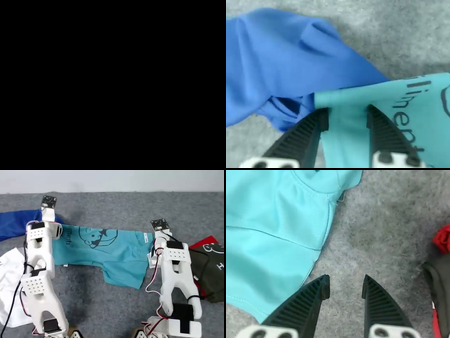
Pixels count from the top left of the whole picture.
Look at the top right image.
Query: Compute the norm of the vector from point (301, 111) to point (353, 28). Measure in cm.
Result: Straight line: 9.2cm.
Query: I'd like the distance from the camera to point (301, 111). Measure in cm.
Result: 12.6cm from the camera.
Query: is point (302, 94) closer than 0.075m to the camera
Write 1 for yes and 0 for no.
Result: 0
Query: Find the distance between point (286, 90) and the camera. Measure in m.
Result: 0.117m or so.
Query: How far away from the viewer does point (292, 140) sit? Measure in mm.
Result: Estimated at 91mm.
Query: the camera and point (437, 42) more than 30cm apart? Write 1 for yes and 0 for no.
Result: 0
